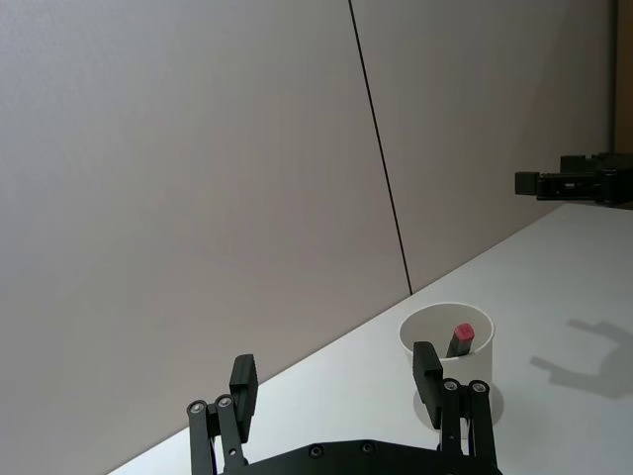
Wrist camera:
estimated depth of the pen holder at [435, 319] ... 38.7 cm
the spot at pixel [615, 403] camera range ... 36.9 cm
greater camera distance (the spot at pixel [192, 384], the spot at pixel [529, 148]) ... the spot at pixel [529, 148]
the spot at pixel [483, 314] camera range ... 35.1 cm
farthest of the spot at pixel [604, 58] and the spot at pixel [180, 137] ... the spot at pixel [604, 58]
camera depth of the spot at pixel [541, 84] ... 68.6 cm
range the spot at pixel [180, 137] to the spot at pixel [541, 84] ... 62.6 cm
